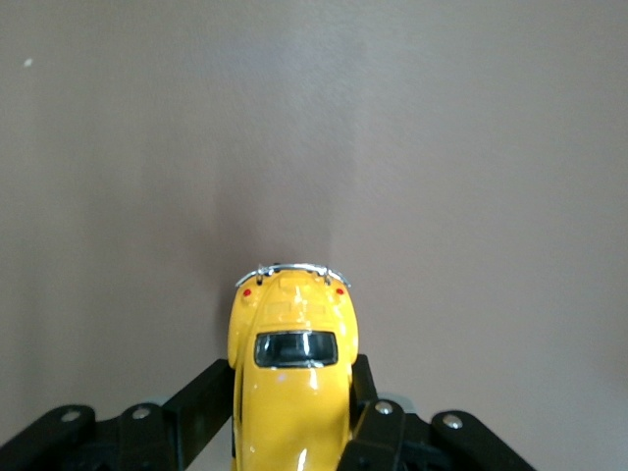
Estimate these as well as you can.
camera proximity pixel (x=172, y=54) vs pixel (x=348, y=447): pixel (x=348, y=447)
camera range to pixel (x=538, y=238) (centimetres): 21.3
pixel (x=520, y=124) distance to camera (centimetres): 20.1
pixel (x=375, y=241) camera range (centimetres): 19.8
estimated depth of pixel (x=581, y=95) (centimetres): 20.5
pixel (x=337, y=301) depth value (centimetres): 13.8
